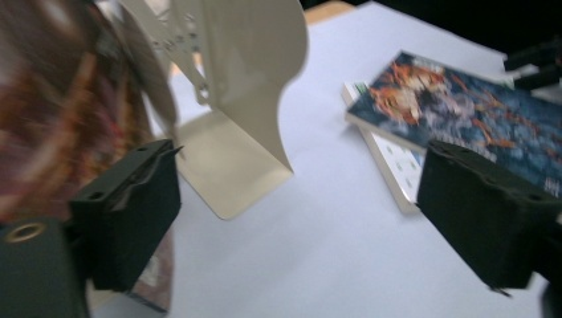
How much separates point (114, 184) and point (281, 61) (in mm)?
178

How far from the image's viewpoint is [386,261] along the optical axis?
0.767ft

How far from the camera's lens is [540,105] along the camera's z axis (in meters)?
0.343

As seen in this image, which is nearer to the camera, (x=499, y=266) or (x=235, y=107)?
(x=499, y=266)

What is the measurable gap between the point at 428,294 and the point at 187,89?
1.149 ft

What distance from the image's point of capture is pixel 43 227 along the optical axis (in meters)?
0.061

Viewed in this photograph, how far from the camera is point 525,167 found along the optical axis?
0.275 metres

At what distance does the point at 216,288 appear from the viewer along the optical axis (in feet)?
0.713

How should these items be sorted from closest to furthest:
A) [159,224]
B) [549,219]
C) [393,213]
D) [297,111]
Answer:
[549,219] < [159,224] < [393,213] < [297,111]

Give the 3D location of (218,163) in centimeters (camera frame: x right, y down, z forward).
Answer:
(-6.5, 0.5, 29.8)

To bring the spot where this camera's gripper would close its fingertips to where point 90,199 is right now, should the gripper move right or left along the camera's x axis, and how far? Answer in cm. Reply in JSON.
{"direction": "left", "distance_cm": 4.6}

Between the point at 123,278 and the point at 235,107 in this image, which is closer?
the point at 123,278

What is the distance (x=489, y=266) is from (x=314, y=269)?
17.1cm

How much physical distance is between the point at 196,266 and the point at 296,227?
0.088 m

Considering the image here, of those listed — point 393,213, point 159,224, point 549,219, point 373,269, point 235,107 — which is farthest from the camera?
point 235,107

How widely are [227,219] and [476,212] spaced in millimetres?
211

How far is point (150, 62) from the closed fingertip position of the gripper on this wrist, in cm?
14.6

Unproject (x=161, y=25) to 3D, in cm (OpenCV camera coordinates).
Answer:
(-10.6, -11.8, 25.4)

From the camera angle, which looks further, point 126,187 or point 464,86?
point 464,86

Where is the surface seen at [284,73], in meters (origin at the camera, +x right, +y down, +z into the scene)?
(0.003, -0.067, 0.225)

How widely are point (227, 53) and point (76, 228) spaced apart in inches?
9.53

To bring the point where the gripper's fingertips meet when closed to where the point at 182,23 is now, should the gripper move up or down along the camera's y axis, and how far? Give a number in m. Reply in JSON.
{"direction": "up", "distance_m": 0.121}

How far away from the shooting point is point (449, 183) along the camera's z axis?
8.3 centimetres

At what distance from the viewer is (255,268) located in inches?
8.99

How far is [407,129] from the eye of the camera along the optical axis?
30.6 centimetres

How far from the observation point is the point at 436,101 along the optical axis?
1.120 feet

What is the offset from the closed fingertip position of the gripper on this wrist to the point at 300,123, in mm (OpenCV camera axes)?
(19, -37, 236)
